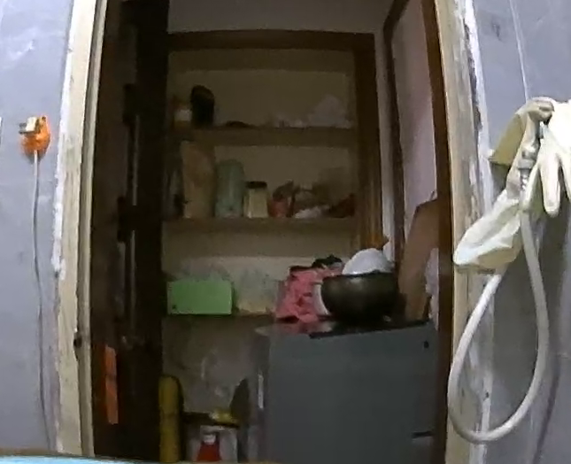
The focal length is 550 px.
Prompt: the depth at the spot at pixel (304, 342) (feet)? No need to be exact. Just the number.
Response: 4

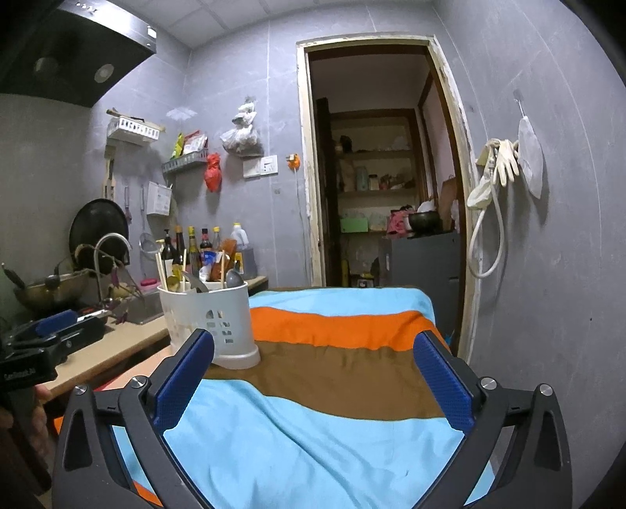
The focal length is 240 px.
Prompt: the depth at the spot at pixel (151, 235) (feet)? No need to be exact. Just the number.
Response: 3

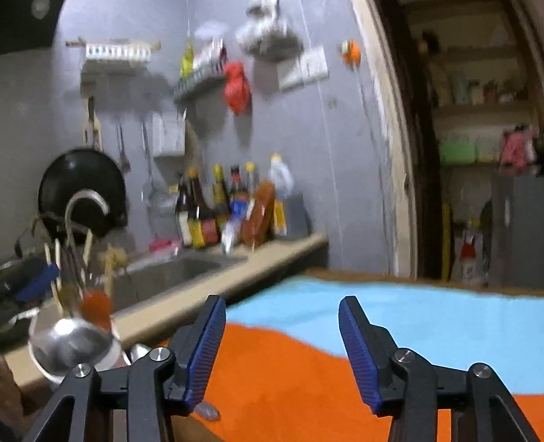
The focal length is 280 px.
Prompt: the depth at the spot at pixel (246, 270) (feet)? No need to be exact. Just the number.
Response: 2

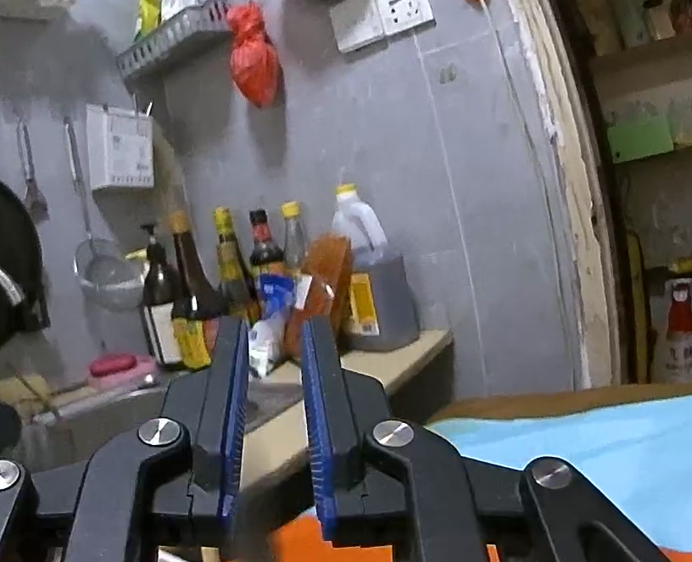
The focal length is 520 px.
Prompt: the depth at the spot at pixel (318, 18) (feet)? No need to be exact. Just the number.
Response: 3

